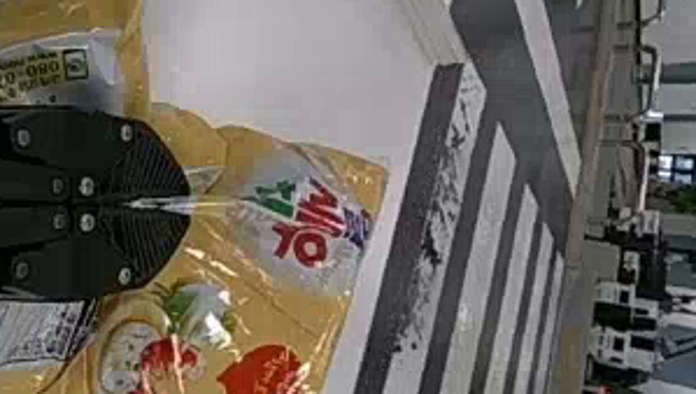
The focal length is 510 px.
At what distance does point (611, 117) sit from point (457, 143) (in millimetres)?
5015

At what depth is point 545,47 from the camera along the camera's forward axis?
14.127ft

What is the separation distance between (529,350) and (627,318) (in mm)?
4402

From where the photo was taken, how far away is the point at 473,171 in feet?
10.006

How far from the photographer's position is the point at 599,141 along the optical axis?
6492mm

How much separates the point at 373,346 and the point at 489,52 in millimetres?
1960

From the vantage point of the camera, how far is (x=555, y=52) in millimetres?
4675

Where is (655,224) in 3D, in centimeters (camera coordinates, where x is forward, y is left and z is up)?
(843.6, -514.2, -46.7)

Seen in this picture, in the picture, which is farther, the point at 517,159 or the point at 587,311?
the point at 587,311

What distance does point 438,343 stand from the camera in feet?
9.153

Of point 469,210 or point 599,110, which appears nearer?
point 469,210

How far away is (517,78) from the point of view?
3698mm

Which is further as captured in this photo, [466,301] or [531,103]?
[531,103]

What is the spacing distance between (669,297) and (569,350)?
177.95 inches

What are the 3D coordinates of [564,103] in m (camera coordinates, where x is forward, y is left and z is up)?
(5.233, -2.238, 0.965)

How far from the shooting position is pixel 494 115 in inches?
129.13

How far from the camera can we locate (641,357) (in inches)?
331.47
